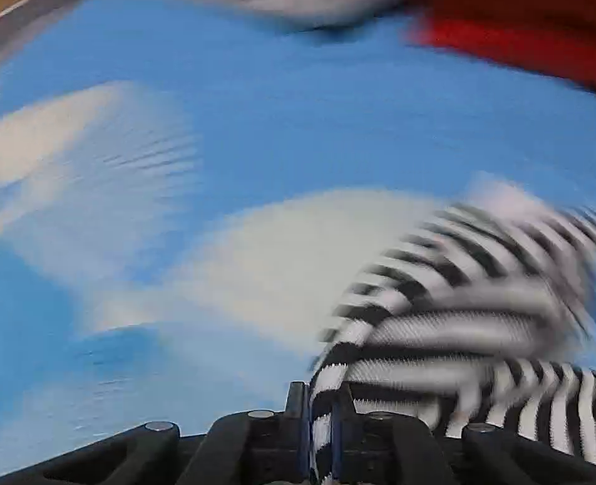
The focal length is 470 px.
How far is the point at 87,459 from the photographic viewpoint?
77mm

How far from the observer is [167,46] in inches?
18.17

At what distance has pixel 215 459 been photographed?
80 millimetres

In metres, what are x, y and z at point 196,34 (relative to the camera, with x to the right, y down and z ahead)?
(-0.115, -0.234, 0.479)

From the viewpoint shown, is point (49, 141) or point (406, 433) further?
point (49, 141)

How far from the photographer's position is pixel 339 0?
462 mm

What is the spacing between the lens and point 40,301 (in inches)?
9.91

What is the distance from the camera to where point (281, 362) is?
0.740 feet

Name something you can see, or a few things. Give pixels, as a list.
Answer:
- striped sleeve (459, 324)

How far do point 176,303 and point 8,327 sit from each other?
11.0cm

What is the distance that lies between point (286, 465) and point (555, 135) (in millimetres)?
378

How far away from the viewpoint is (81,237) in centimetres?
28.5

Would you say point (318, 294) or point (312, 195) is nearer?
point (318, 294)

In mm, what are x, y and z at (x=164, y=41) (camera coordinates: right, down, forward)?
(-150, -226, 473)

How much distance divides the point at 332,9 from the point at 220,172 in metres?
0.271

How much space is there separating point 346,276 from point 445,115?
194mm

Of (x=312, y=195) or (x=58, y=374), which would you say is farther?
(x=312, y=195)

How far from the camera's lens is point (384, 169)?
0.323m
